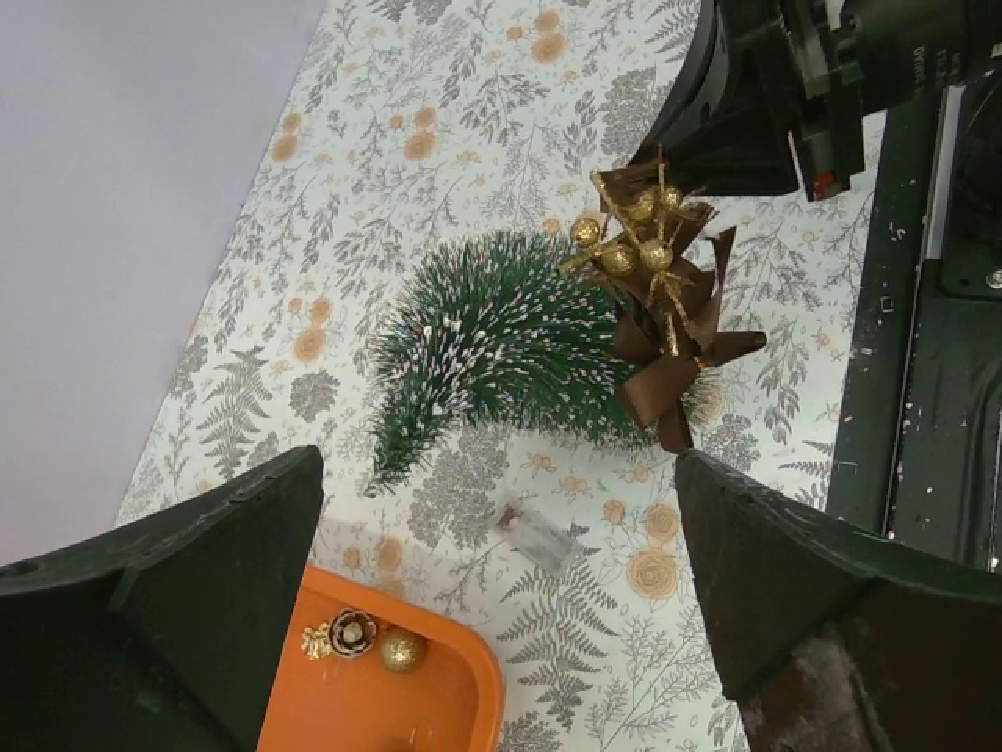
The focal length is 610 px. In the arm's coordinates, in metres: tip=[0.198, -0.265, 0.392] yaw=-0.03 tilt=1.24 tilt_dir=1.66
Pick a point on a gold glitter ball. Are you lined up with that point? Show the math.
Gold glitter ball: at (655, 254)
Going straight down, the gripper lands at: (657, 563)
Gap right in the picture ≈ 0.037 m
Gap up in the picture ≈ 0.100 m
Picture right, in the arm's axes = (cos(yaw), sin(yaw)) = (cos(-0.03), sin(-0.03)) = (1.000, -0.030)
Picture up, in the arm's axes = (-sin(yaw), cos(yaw)) = (0.030, 1.000)
Move = gap right · picture right + gap up · picture up = 0.037 · (1.000, -0.030) + 0.100 · (0.030, 1.000) = (0.040, 0.099) m
Target = tip + move = (0.198, -0.265) + (0.040, 0.099) = (0.238, -0.166) m
Length of the move = √(0.040² + 0.099²) = 0.107 m
Lined up (within 0.02 m)? 0.107 ≥ 0.02, so no
